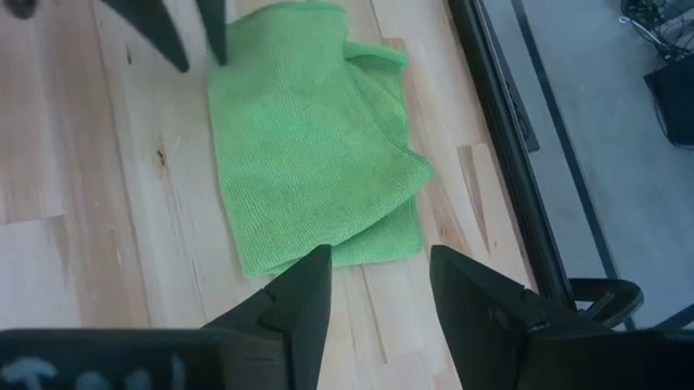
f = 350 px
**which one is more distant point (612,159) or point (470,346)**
Point (612,159).

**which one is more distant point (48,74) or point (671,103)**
Point (671,103).

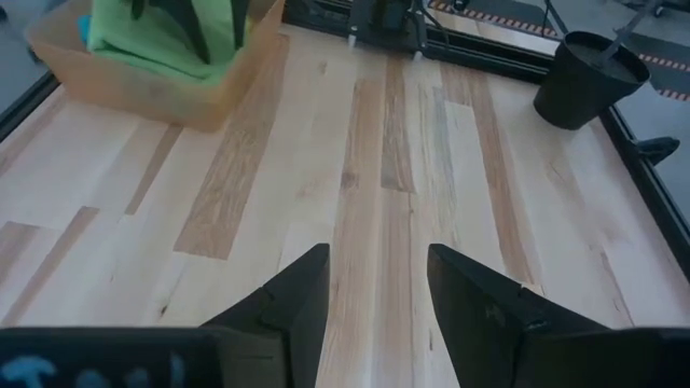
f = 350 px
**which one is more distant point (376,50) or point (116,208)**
Point (376,50).

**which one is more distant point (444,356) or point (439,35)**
Point (439,35).

